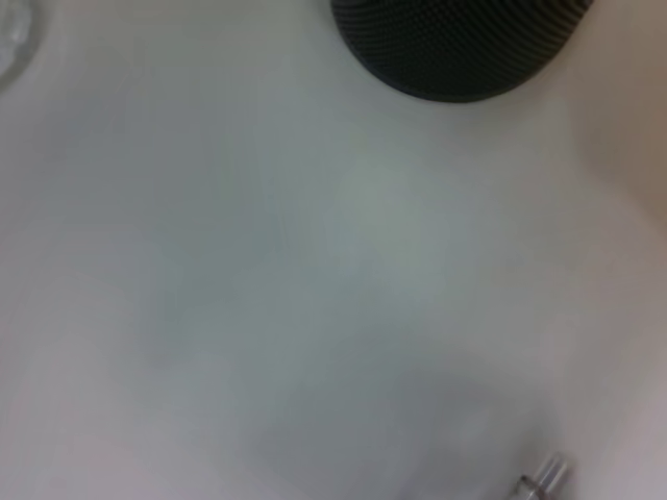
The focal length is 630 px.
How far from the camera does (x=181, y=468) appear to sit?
19.2 cm

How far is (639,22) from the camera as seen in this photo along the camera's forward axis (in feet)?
0.642

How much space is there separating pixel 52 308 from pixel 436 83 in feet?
0.446

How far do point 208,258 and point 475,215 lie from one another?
8.3 centimetres

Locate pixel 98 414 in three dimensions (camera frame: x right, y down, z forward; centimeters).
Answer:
(-7.4, 5.0, 19.5)

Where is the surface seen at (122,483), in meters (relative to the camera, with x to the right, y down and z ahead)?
(-0.066, 0.070, 0.192)

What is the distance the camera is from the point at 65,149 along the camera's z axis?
0.202m

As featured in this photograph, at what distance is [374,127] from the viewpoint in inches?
7.76

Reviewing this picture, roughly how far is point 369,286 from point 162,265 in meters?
0.065

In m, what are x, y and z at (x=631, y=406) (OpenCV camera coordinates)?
(0.085, 0.045, 0.186)

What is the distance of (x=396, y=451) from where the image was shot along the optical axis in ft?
0.617

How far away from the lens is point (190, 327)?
7.68 inches

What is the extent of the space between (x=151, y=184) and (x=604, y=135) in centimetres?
14.1

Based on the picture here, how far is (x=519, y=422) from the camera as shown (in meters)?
0.187

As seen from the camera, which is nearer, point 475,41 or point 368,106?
point 475,41

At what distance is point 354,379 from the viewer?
19.1 centimetres

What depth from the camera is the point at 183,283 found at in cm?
19.6

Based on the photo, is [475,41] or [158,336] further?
[158,336]

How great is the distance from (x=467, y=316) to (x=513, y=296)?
0.015m

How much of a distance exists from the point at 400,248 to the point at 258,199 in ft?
0.154
